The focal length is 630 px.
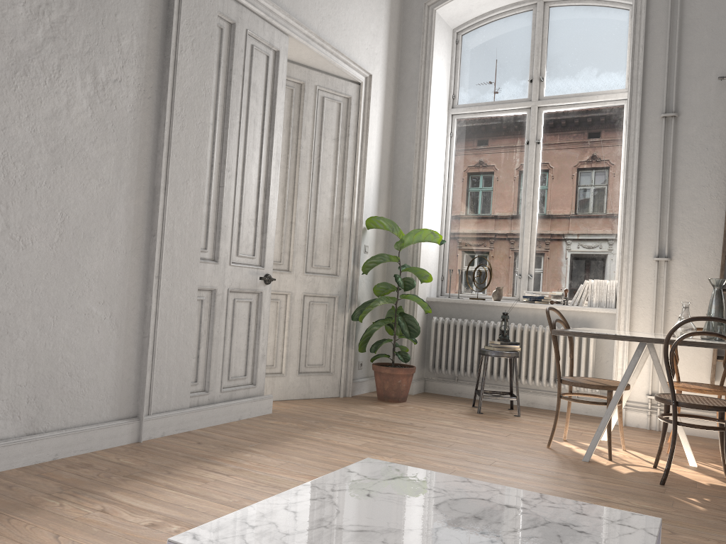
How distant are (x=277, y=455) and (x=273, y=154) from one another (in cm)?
221

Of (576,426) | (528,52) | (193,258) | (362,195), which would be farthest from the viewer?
(528,52)

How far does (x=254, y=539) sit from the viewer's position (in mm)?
1288

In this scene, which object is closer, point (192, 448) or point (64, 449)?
point (64, 449)

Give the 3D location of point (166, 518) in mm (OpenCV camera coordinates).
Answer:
(-758, 932, 2424)

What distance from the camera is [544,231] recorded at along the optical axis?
5997mm

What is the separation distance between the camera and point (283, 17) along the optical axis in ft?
15.0

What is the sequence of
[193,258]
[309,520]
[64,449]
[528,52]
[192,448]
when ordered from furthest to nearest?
[528,52] > [193,258] > [192,448] > [64,449] > [309,520]

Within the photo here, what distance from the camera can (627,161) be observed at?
5188mm

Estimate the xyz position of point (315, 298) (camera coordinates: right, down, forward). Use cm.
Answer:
(-41, 18, 542)

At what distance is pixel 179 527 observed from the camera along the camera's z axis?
235 cm

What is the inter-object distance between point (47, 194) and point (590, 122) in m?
4.72

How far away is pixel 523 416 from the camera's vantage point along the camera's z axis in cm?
522

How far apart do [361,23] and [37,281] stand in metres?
3.79

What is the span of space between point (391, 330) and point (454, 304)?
73 centimetres

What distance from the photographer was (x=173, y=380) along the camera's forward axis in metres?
3.81

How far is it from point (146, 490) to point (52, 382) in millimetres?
807

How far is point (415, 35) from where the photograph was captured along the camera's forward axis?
20.4 ft

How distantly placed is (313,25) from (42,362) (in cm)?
327

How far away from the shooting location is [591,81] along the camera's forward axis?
5.87m

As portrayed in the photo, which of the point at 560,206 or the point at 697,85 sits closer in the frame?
the point at 697,85

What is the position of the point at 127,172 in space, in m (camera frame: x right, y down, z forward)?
(-1.29, -0.58, 3.45)

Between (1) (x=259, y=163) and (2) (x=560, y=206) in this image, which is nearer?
(1) (x=259, y=163)
